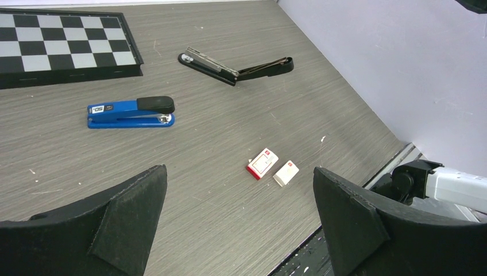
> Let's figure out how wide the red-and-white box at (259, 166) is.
3.8 cm
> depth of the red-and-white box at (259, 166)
51.1 cm
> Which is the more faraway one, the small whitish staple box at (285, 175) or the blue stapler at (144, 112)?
the small whitish staple box
